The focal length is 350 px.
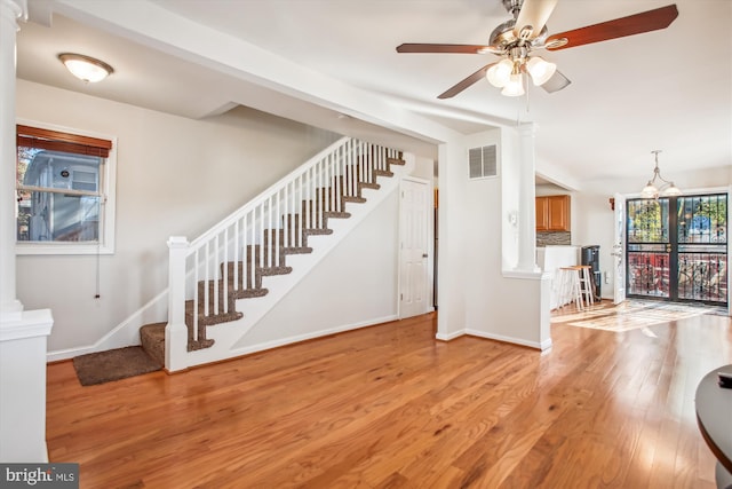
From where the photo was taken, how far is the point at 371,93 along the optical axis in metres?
3.29

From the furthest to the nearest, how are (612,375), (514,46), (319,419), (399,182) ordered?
1. (399,182)
2. (612,375)
3. (319,419)
4. (514,46)

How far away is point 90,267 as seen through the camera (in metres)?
3.55

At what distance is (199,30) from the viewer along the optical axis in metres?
2.27

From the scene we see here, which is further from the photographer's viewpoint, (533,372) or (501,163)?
(501,163)

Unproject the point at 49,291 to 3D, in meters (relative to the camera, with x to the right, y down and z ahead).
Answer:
(-3.06, 0.45, 3.34)

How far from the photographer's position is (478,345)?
4.02m

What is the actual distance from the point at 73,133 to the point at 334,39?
2.86 meters

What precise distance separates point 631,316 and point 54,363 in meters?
7.70

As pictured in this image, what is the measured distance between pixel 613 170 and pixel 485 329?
4.62m

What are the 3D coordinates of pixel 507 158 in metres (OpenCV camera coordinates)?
(1.74, -1.06, 4.26)

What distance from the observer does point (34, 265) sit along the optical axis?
10.7 ft

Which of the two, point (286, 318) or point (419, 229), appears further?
point (419, 229)

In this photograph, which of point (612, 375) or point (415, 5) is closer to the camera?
point (415, 5)

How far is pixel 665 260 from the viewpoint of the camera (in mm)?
6922

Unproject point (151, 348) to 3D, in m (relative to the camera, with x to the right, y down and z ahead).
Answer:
(-2.10, 1.02, 3.39)

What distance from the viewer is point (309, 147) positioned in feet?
17.1

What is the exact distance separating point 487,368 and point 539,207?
19.1ft

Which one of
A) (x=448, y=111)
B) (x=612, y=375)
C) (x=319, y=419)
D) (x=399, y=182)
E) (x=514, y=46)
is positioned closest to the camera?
(x=514, y=46)

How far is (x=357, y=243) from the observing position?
475 centimetres

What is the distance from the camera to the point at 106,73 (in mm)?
2908

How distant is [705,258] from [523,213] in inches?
204

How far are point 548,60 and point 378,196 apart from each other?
269cm
